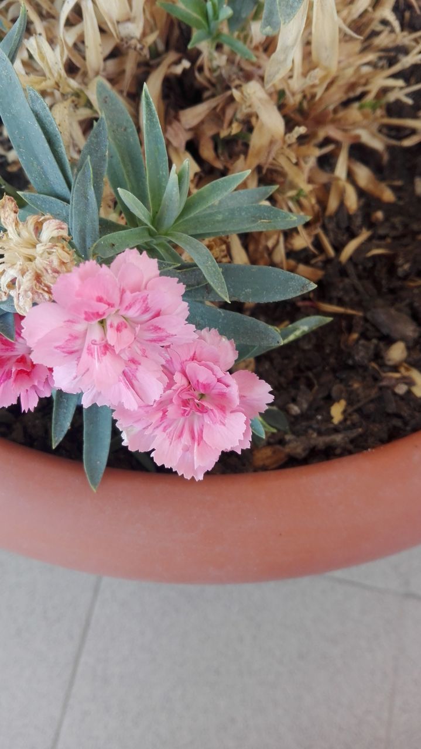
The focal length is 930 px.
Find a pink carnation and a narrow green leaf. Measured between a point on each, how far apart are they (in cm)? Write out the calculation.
Pink carnation: pixel (110, 330), depth ≈ 22.0 cm
Narrow green leaf: pixel (244, 284), depth ≈ 27.5 cm
Gap across the image ≈ 3.7 cm
Depth gap = 27.5 - 22.0 = 5.5 cm
Total distance = sqrt(gap across the image^2 + depth gap^2) = sqrt(3.7^2 + 5.5^2) = 6.6 cm
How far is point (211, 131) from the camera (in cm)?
36.7
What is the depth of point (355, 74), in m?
0.375
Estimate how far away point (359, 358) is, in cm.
36.1
